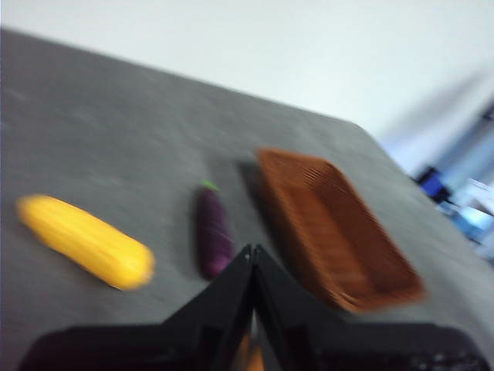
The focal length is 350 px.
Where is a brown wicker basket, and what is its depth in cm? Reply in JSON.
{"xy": [347, 260], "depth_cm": 55.2}
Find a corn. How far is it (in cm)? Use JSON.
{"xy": [105, 251], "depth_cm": 31.7}
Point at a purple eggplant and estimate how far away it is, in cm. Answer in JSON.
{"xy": [213, 237], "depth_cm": 39.7}
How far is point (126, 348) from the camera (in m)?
0.053
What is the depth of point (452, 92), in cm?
124.6
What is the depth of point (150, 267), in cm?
37.0
